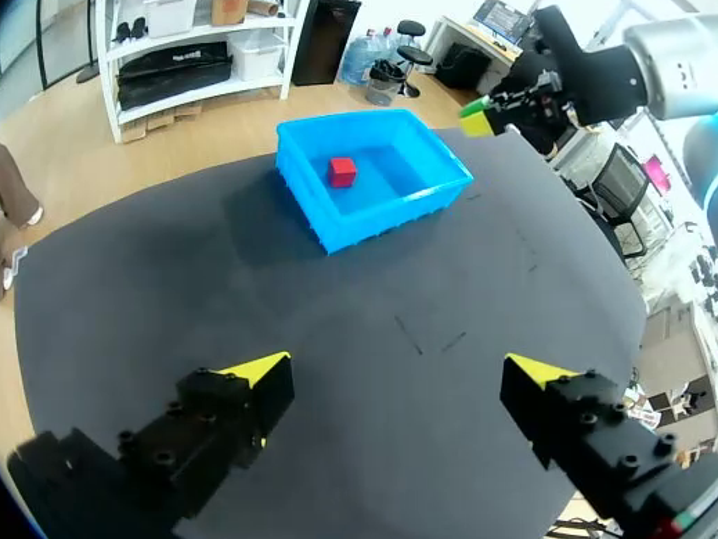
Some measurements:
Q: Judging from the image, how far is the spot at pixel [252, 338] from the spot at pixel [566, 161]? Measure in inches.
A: I get 115.5 inches.
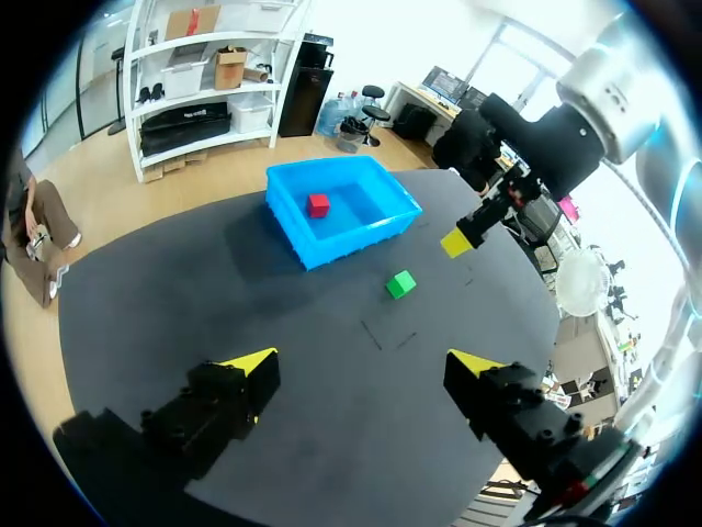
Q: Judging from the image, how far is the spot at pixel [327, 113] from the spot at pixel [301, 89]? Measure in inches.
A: I get 17.1 inches.
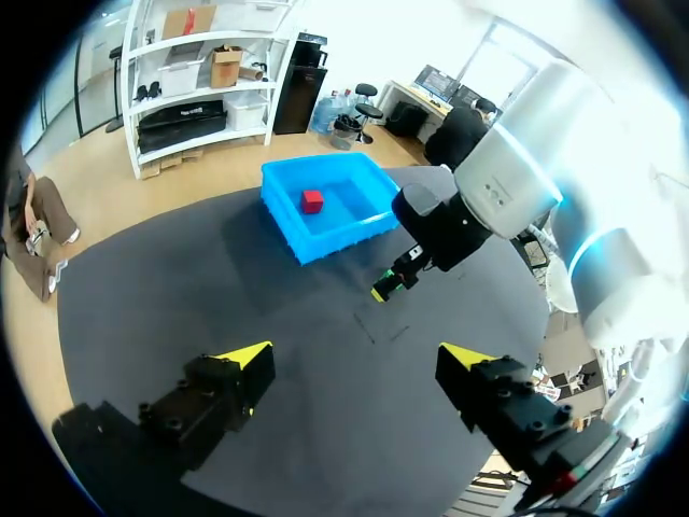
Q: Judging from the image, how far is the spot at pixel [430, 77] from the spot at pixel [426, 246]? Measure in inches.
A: I get 117.8 inches.
